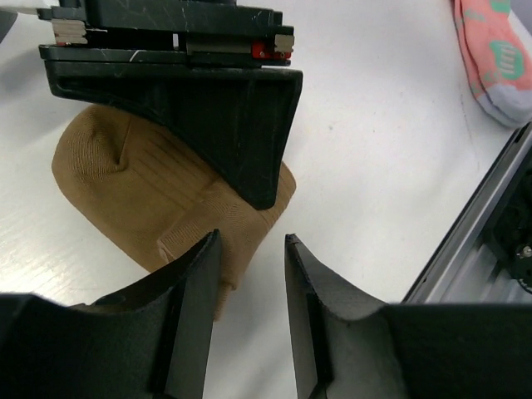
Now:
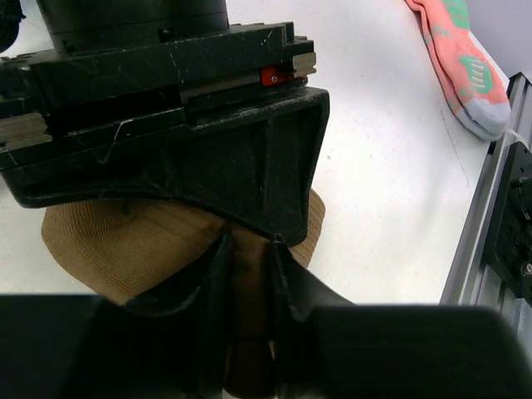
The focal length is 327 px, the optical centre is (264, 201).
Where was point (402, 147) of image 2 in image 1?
[410, 126]
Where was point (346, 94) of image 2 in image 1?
[356, 73]
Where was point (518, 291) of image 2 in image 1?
[512, 271]
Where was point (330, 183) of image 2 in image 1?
[327, 150]
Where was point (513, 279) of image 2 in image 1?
[508, 259]
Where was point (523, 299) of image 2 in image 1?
[516, 280]
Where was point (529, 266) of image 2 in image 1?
[526, 248]
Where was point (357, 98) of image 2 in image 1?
[369, 77]
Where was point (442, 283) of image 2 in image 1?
[430, 253]
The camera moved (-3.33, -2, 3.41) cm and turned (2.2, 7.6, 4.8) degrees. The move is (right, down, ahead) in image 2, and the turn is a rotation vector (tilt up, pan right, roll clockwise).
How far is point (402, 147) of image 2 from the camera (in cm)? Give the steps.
In image 1: (410, 126)
Lens distortion: small
With the camera's turn undone = (410, 126) rotated by (-2.2, -7.6, -4.8) degrees = (354, 133)
Parallax in x = 354 − 402 = -48 px
Pixels from centre = 354 − 264 = 90 px
Depth = (focal length × move right − pixels from centre × move ahead) / parallax = (327 × (-3.33) − 90 × 3.41) / (-48) = (-1088.91 − 306.9) / (-48) = -1395.81 / (-48) = 29.1 cm
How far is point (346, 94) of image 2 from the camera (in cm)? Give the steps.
In image 1: (356, 73)
Lens distortion: small
With the camera's turn undone = (356, 73) rotated by (-2.2, -7.6, -4.8) degrees = (300, 85)
Parallax in x = 300 − 346 = -46 px
Pixels from centre = 300 − 264 = 36 px
Depth = (focal length × move right − pixels from centre × move ahead) / parallax = (327 × (-3.33) − 36 × 3.41) / (-46) = (-1088.91 − 122.76) / (-46) = -1211.67 / (-46) = 26.3 cm
